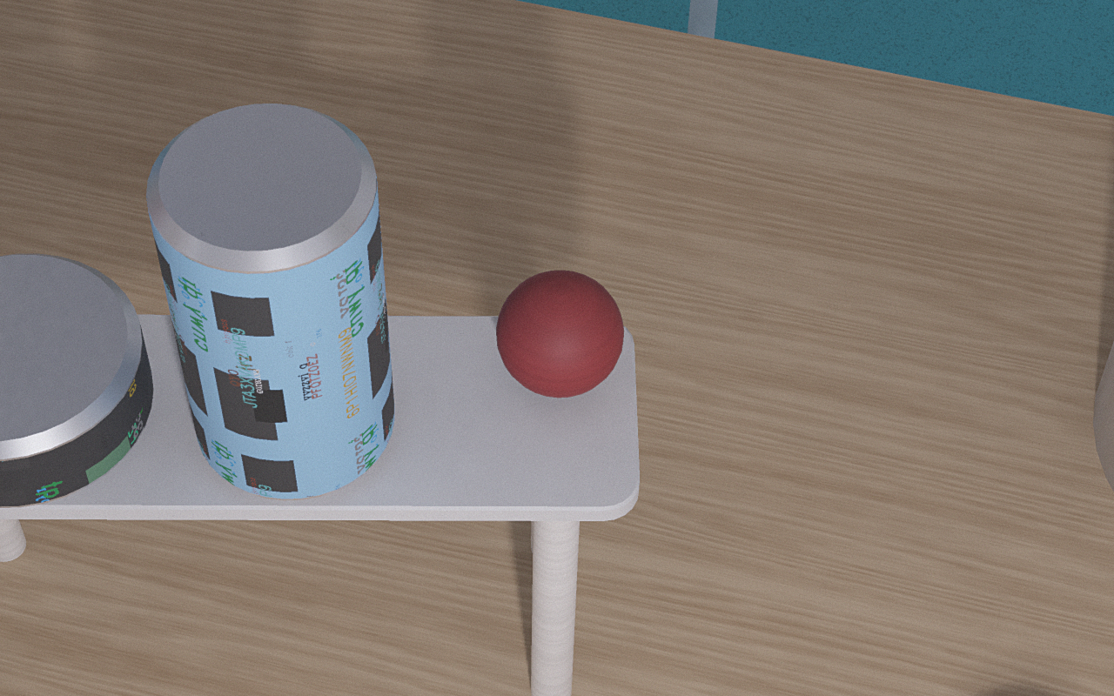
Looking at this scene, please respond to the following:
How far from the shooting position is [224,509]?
0.65 meters

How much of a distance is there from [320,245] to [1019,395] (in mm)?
399

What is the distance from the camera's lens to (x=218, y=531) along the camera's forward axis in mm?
803

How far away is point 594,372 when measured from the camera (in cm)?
65.3

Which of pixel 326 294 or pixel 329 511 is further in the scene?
pixel 329 511

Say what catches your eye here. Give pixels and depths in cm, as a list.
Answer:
- ball [560,333]: 64.4 cm

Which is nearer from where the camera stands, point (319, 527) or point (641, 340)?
point (319, 527)

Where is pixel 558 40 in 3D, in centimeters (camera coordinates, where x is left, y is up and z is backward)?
(-0.1, 15.2, -98.5)

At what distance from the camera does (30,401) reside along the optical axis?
62.8 centimetres

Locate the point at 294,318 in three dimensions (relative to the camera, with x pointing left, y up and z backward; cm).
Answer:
(7.5, 0.8, -57.3)

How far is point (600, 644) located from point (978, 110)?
13.73 inches

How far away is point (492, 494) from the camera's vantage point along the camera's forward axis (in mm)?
651

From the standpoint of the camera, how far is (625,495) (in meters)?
0.65

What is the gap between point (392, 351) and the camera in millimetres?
687

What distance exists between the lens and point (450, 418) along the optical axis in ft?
2.20

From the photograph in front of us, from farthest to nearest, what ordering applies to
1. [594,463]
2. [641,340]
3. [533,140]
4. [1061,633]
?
[533,140] → [641,340] → [1061,633] → [594,463]

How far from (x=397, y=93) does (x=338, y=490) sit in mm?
352

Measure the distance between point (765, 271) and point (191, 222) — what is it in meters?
0.39
